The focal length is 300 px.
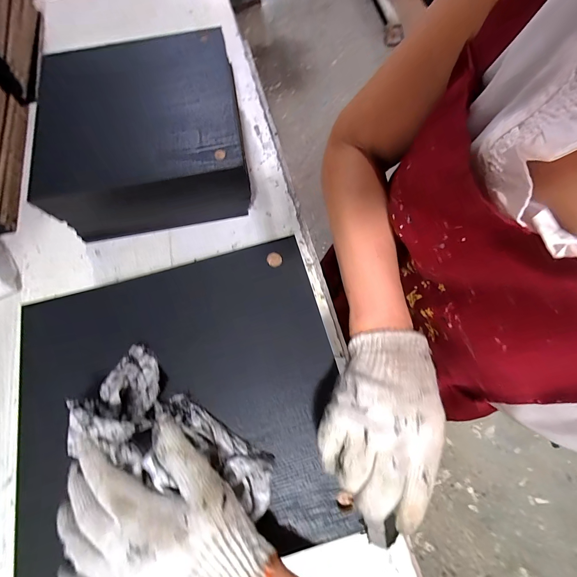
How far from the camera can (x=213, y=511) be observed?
208 millimetres

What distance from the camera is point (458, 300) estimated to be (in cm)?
24.5

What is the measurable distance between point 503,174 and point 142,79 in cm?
51.2

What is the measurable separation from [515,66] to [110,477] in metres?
0.357

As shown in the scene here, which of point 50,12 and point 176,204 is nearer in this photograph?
point 176,204

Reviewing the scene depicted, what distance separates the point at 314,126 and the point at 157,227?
1392 mm

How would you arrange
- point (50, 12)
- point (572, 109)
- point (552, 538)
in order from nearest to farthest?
point (572, 109), point (50, 12), point (552, 538)

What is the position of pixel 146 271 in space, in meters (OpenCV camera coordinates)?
(-0.236, -0.028, 0.500)

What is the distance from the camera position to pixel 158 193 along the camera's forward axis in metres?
0.420

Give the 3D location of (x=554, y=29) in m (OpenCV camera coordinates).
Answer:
(0.126, -0.123, 0.143)

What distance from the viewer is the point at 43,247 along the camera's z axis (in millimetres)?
521

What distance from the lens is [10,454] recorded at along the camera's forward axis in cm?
42.1

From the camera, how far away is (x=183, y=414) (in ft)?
0.859

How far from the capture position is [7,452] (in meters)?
0.422

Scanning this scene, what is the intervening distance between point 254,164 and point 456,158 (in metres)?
0.425

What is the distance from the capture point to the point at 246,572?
19.8 cm

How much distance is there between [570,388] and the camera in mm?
169

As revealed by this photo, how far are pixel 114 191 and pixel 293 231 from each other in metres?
0.266

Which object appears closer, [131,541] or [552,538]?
[131,541]

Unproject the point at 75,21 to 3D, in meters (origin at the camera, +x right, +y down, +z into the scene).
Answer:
(-0.549, -0.688, 0.776)

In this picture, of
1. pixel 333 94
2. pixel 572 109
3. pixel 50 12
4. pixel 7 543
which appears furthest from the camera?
pixel 333 94

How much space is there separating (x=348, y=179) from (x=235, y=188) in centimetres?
19.6

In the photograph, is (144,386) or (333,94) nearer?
(144,386)
